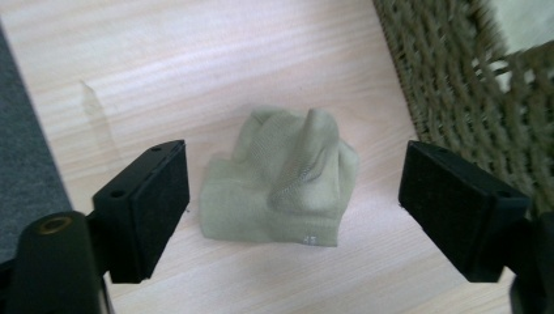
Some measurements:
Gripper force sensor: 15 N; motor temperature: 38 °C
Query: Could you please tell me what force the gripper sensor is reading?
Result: The gripper force sensor is reading 15 N.
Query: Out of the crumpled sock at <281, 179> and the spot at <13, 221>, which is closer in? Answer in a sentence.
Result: I'd say the crumpled sock at <281, 179>.
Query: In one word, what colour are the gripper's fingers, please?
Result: Black
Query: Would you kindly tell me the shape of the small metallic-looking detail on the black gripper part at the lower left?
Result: Round or oval
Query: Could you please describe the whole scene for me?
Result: A crumpled piece of greyish-green fabric lies on a pale wooden surface, between two black gripper fingers. Part of a woven basket is visible at the upper right, and a dark grey area runs along the left edge.
